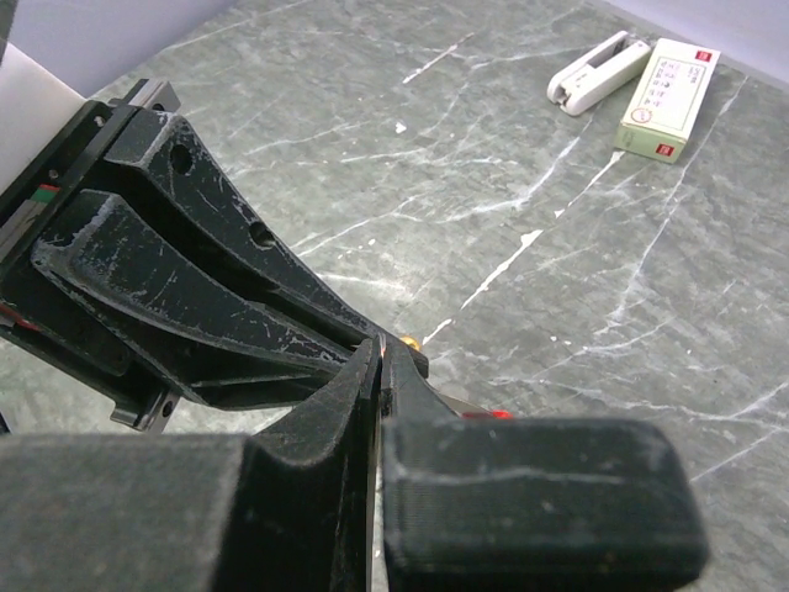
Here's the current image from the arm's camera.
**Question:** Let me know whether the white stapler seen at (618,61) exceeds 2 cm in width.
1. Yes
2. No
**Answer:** 1.

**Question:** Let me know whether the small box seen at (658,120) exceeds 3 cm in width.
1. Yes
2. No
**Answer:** 1.

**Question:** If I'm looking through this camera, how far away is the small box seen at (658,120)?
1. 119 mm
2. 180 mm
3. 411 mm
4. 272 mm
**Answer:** 3.

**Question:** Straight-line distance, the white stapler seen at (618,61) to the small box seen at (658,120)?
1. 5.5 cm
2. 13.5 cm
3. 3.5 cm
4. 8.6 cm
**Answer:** 4.

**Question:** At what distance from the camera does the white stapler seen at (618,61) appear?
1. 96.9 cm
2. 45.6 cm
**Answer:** 2.

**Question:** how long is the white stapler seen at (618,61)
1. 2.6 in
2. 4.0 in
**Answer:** 2.

